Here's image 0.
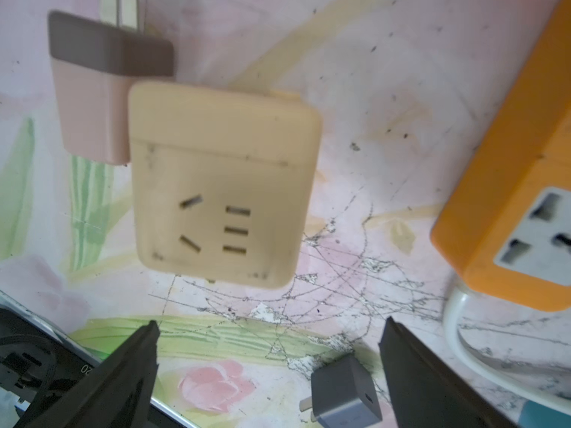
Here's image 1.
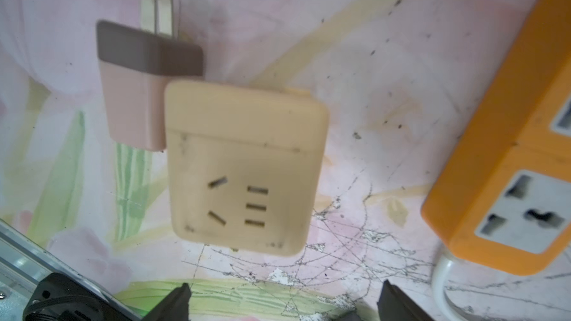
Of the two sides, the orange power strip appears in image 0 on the right.
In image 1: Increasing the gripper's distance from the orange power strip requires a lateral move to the left.
